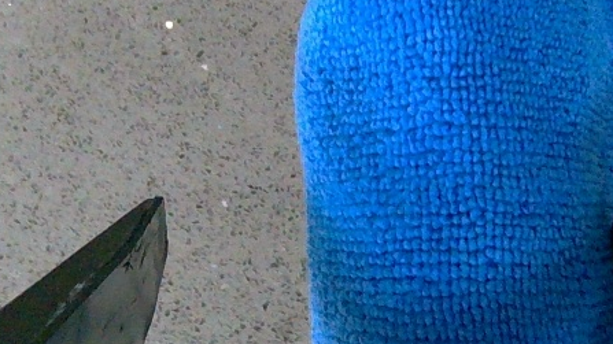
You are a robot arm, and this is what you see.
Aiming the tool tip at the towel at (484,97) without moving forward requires 1.5 cm right and 2.7 cm up.
